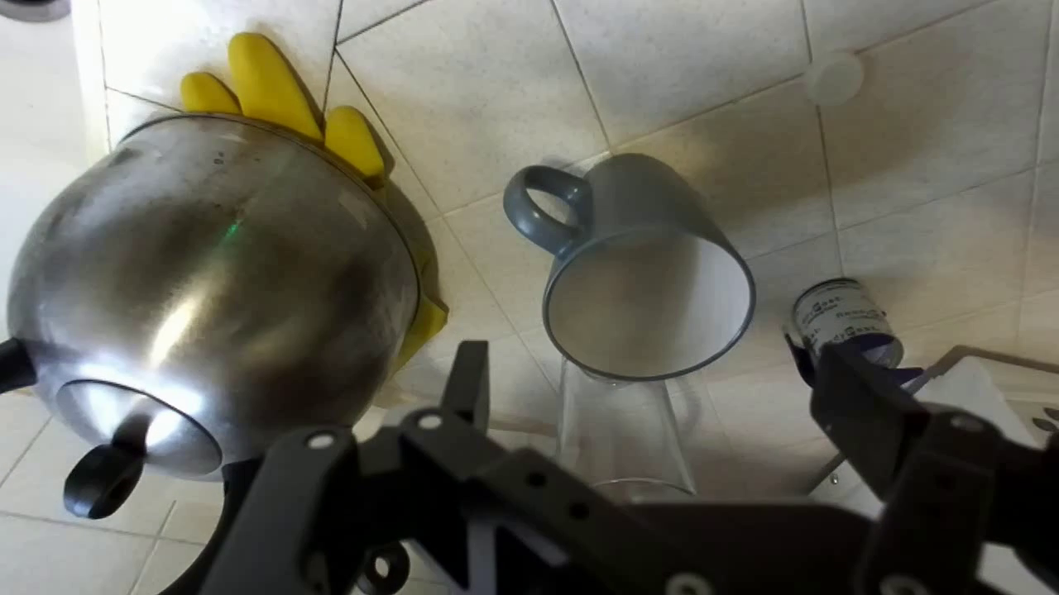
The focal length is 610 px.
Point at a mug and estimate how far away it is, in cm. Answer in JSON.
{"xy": [649, 290], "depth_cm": 29.4}
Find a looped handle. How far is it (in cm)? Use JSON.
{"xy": [546, 232], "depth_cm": 27.2}
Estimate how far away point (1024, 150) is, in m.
0.339
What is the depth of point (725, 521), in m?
0.091
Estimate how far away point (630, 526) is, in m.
0.080
